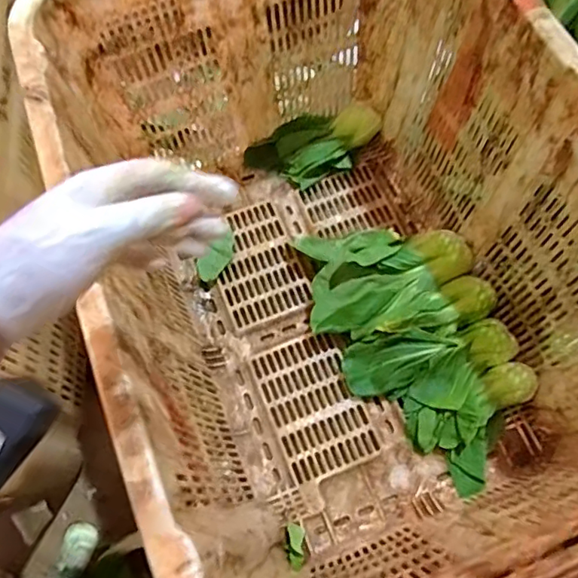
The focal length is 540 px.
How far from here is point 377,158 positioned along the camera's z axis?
864mm

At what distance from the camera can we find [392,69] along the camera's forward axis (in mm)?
785

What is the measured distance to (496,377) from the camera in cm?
68.7

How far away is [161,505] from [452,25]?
588 millimetres

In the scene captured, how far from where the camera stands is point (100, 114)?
688mm

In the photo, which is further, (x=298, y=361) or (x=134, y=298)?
(x=298, y=361)

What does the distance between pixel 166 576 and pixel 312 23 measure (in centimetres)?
65.9

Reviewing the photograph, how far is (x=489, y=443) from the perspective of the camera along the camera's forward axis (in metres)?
0.70

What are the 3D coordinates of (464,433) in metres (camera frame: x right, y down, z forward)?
(0.220, 0.181, 0.670)

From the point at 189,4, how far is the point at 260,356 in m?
0.45

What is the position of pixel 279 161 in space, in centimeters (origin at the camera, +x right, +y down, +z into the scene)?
(-1.6, -20.5, 87.0)

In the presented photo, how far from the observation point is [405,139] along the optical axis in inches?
32.54

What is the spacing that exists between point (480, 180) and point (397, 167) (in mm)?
193

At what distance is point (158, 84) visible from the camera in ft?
2.32

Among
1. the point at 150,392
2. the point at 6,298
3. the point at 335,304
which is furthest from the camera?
the point at 335,304

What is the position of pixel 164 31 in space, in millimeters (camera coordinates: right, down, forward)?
(-150, -310, 653)

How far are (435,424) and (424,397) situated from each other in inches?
1.46

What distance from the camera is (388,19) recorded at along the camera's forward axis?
0.73 m

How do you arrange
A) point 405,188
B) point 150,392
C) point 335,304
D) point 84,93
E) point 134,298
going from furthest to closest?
1. point 405,188
2. point 335,304
3. point 84,93
4. point 134,298
5. point 150,392

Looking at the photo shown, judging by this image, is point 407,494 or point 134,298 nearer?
point 134,298

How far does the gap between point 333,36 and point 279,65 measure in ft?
0.27

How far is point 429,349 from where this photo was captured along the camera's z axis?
70.2 cm

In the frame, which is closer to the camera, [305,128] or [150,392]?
[150,392]
